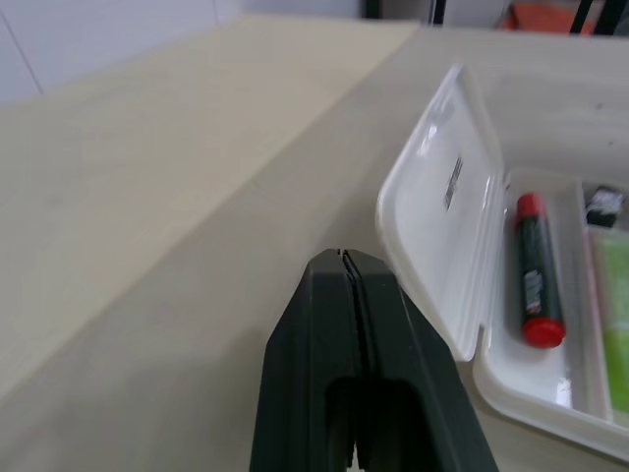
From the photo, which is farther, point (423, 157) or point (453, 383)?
point (423, 157)

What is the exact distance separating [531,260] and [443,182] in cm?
6.6

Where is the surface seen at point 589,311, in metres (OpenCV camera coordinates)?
(0.133, 0.034, 0.187)

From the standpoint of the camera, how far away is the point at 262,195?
0.951 feet

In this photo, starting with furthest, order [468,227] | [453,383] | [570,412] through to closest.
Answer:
[468,227] > [570,412] > [453,383]

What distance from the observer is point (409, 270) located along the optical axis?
0.131 m

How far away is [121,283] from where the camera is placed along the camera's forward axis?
0.228 m

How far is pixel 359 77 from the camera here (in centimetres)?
48.0

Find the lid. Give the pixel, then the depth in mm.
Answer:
[443,187], 181 mm

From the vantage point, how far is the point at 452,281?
6.84 inches

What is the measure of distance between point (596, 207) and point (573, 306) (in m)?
0.081

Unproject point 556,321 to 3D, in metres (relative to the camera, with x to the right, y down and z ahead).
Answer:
(0.106, 0.035, 0.169)

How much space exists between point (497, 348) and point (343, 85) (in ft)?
1.221

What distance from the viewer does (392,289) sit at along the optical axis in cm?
7.0

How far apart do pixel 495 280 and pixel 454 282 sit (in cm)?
4.3

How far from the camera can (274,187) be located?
0.974 ft

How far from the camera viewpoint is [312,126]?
37.7 centimetres

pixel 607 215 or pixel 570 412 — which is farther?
pixel 607 215
